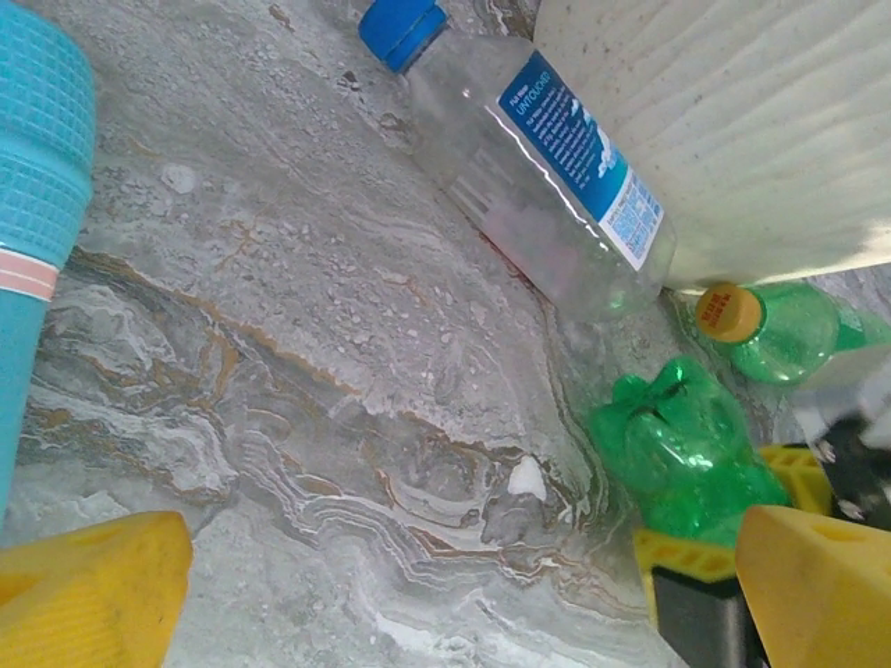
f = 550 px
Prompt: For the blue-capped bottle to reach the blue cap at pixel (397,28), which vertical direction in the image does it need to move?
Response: up

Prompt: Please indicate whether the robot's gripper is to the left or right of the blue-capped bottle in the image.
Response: left

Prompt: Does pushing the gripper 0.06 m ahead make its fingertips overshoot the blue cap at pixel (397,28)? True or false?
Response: false

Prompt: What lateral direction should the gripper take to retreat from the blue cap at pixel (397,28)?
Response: right

